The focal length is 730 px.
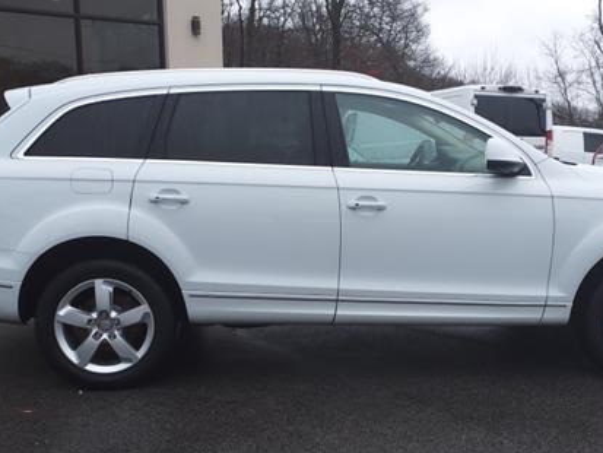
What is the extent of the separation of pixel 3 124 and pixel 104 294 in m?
1.18

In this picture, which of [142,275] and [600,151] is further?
[600,151]

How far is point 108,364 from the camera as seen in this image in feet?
14.5

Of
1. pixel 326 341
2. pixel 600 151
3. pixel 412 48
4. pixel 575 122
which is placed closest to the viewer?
pixel 326 341

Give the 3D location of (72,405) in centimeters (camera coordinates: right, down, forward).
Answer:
(-130, 102, 419)

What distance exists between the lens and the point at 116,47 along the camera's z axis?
12356 mm

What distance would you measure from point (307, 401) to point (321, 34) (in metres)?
26.8

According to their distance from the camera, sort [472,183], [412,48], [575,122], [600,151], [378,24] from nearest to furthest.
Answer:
[472,183] < [600,151] < [378,24] < [412,48] < [575,122]

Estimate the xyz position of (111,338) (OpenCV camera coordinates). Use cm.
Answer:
(-111, 66, 433)

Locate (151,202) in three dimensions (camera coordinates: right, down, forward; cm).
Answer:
(-86, -14, 424)

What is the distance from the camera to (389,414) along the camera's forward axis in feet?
13.0

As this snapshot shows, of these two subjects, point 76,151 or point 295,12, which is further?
point 295,12

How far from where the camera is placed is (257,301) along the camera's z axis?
4.31 meters

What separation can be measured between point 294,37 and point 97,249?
93.6ft

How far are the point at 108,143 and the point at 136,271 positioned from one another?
2.53 ft

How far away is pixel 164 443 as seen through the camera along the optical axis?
3.64 meters

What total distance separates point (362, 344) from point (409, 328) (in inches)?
25.9

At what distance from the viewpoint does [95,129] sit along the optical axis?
14.5 feet

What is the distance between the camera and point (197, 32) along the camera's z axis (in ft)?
42.5

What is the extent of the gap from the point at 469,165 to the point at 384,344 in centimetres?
167

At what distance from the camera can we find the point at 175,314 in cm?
443

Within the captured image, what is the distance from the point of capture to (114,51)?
12338mm

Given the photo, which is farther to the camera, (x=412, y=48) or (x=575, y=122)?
(x=575, y=122)
